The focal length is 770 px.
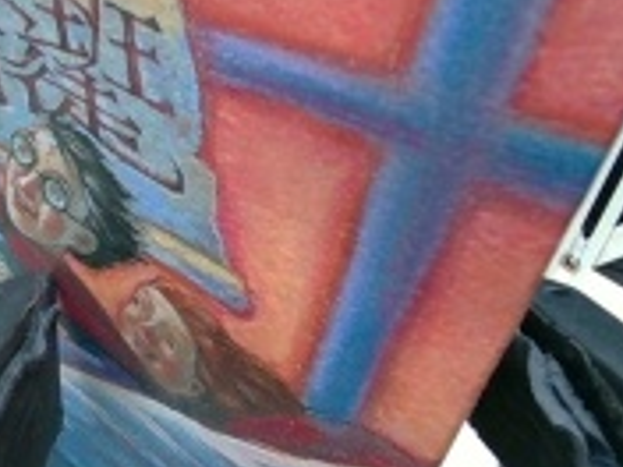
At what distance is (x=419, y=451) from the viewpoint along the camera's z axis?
0.07m

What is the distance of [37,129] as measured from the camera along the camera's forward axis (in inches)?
3.24

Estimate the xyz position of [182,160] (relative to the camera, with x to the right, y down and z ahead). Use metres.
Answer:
(-0.013, -0.007, 0.074)

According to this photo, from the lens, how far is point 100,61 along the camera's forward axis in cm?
7.4

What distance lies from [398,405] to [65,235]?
4.2 centimetres

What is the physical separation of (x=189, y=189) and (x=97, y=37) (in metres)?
0.02

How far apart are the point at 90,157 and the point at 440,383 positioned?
0.04m

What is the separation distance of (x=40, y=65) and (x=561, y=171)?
52 millimetres

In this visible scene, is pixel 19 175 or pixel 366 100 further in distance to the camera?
pixel 19 175

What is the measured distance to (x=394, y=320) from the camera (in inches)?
2.76

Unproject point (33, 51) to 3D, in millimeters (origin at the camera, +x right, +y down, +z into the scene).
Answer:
(-29, -19, 78)

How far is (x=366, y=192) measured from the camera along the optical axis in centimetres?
6.6

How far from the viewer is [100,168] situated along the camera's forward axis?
0.262ft

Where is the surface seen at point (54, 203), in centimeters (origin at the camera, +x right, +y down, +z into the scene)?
(-3.0, -0.4, 8.6)

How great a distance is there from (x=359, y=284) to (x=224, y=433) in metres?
0.03

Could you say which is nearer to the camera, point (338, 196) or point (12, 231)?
point (338, 196)

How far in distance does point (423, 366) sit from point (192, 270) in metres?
0.03

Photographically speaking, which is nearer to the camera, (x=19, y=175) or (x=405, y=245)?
(x=405, y=245)

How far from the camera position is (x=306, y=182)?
69mm

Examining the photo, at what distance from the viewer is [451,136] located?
6.1cm

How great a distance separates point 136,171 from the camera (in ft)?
0.26
